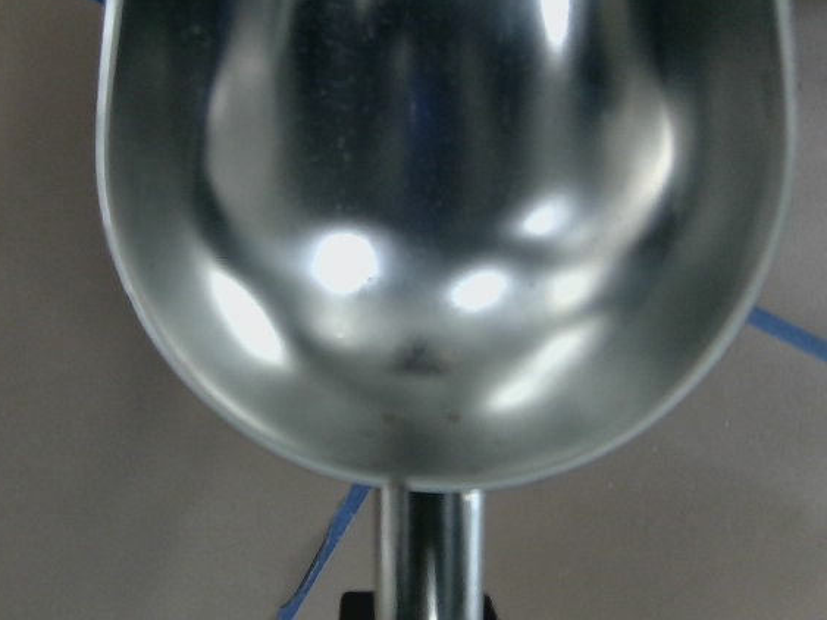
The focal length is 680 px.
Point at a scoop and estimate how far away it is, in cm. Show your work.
Position in the image: (442, 175)
Edges: (118, 267), (764, 267)
Apparent span = 764 - 118 = 646 px
True span: about 11.9 cm
Depth = focal length * true span / apparent span = 680 * 11.9 / 646 = 12.5 cm
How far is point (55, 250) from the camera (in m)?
0.29
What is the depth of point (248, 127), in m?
0.13
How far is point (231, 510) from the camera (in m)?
0.35
